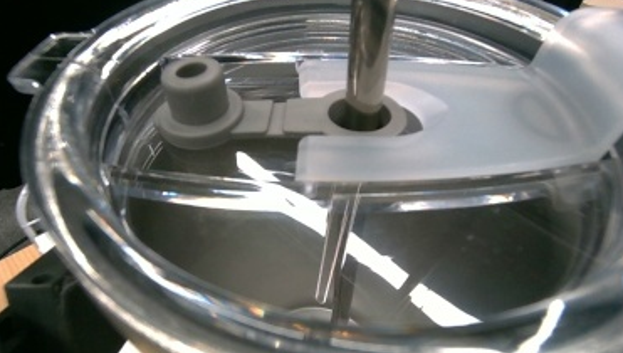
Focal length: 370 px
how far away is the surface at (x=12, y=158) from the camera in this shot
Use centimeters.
That's 118.4 cm.
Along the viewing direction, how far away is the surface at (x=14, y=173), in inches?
Close to 47.8 in.
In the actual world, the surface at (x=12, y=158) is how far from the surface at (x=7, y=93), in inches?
Estimated: 9.5 in.
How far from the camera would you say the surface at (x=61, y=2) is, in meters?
That's 1.034 m.
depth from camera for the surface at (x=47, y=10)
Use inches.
Its depth is about 40.3 in.
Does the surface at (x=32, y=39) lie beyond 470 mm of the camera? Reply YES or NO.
YES
